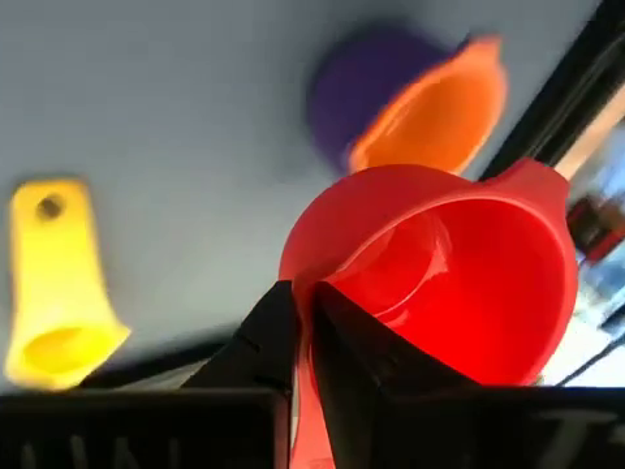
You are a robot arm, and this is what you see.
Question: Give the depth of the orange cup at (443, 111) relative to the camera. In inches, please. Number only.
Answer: 8.7

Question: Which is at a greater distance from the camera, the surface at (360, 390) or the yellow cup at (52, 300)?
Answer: yellow cup at (52, 300)

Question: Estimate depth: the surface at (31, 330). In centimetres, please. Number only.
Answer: 20.6

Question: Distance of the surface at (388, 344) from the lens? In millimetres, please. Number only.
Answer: 74

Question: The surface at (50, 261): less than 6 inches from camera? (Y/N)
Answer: N.

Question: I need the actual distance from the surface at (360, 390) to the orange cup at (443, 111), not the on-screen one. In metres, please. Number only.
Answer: 0.187

